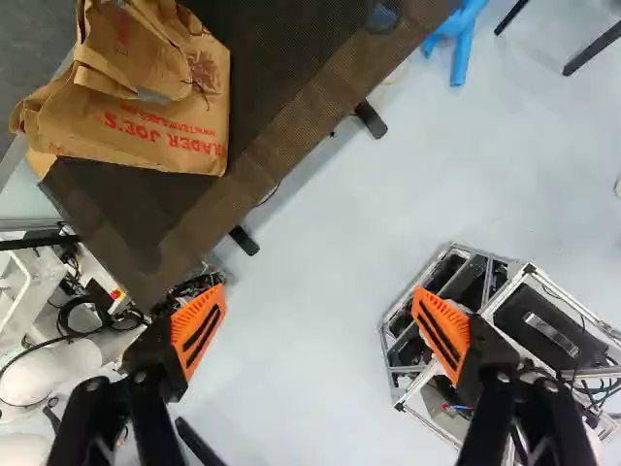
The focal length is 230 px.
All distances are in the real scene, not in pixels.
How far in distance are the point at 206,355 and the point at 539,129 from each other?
212.1 cm

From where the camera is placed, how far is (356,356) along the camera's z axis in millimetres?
1273

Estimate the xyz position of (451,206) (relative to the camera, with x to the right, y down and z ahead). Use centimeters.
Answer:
(64.6, -17.5, 113.4)

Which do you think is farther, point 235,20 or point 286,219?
point 286,219

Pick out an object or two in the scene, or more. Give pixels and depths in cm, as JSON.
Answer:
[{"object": "bag", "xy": [160, 117], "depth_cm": 43.6}]

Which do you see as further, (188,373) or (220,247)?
(220,247)

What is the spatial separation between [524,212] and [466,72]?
27.63 inches

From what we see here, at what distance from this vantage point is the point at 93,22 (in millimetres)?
283

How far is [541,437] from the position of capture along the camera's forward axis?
0.293ft

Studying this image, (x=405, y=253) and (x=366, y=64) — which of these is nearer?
(x=366, y=64)

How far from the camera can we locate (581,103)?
1016 mm

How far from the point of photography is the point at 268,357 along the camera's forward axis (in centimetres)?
134.0

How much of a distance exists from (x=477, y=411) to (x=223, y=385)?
1.664 meters

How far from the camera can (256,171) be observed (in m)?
0.582

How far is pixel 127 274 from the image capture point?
2.207 ft

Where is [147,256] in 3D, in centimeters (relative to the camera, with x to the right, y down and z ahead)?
(-49.4, 4.2, 65.7)

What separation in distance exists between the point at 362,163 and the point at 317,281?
2.145ft

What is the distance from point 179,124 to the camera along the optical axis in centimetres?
46.4
